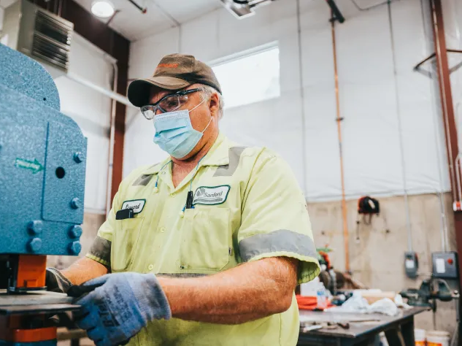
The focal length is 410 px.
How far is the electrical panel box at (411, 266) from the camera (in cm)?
396.1
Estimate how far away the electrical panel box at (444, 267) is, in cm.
380.3
